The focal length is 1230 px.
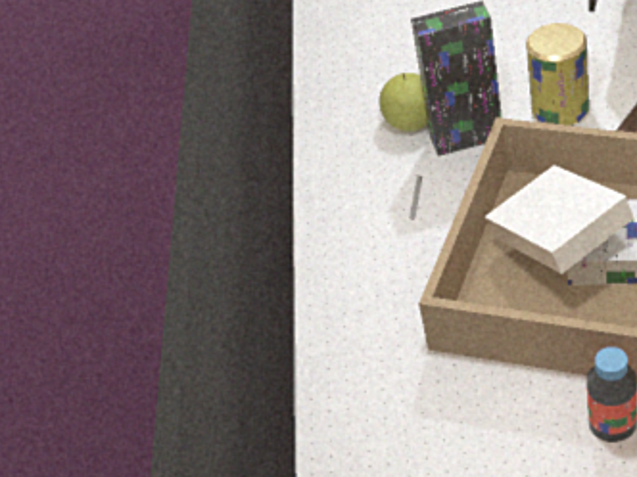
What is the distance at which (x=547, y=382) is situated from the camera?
1.254 metres

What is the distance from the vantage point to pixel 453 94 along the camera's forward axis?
4.841 feet

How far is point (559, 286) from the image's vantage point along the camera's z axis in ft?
4.400

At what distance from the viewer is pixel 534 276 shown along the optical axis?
1.359 meters

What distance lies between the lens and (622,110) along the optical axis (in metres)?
1.534

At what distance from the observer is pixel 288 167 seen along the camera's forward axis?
1.975 m

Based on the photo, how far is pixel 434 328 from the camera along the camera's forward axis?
4.220ft

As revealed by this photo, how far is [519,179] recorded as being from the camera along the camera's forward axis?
4.842ft
